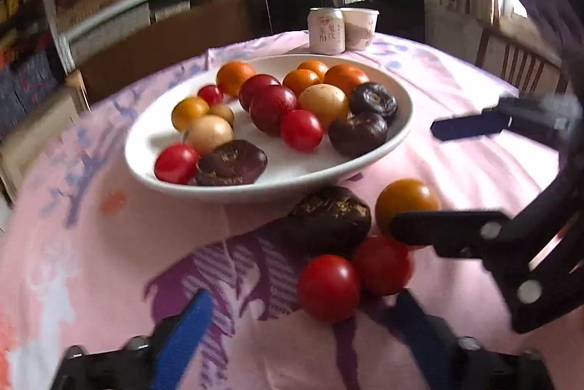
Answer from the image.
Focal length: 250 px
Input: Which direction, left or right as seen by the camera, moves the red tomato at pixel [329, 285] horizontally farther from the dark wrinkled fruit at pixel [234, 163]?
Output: Right
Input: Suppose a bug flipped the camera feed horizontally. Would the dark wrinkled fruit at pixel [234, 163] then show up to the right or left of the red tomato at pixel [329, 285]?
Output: Right
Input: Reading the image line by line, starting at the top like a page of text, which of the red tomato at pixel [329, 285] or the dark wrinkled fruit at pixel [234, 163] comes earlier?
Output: The dark wrinkled fruit
